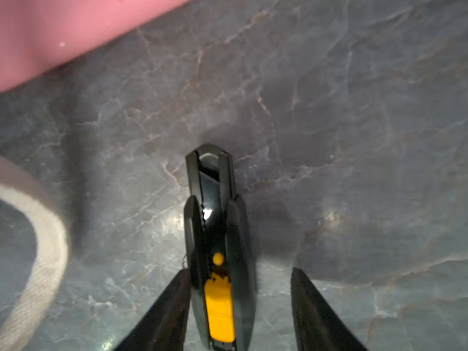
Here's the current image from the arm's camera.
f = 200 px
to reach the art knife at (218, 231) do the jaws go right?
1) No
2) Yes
1
